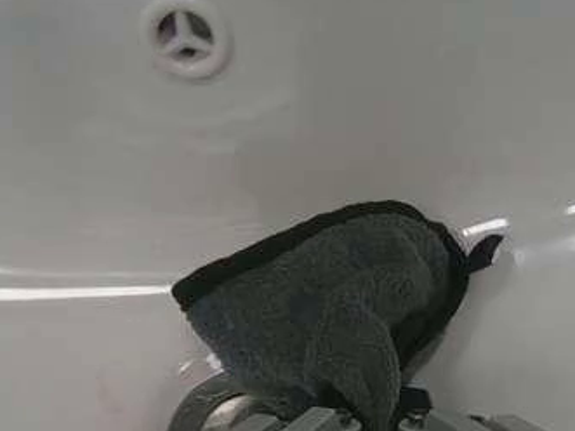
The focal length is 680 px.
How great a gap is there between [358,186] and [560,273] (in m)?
0.074

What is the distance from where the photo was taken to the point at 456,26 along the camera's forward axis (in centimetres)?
20.0

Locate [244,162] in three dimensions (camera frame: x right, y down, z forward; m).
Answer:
(-0.015, -0.018, 0.239)

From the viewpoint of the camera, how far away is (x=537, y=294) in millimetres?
216

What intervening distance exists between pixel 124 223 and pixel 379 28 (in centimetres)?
11.9

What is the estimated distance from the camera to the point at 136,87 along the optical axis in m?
0.228

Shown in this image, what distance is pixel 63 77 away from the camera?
230 mm

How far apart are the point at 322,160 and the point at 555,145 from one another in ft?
0.251

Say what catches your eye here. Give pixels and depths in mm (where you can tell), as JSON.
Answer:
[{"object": "drain", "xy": [197, 421], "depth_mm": 237}, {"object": "towel", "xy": [320, 301]}]

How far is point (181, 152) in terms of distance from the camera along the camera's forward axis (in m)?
0.240

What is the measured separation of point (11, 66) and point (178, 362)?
0.116 meters

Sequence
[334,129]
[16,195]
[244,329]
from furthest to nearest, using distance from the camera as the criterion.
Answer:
[16,195], [334,129], [244,329]

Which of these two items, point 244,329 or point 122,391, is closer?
point 244,329

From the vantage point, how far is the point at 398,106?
21.8 cm

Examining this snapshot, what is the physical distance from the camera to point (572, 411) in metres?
0.200

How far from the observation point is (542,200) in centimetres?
21.9

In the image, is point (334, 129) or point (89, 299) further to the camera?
point (89, 299)

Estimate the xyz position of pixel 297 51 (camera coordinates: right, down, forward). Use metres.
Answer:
(0.003, -0.051, 0.213)
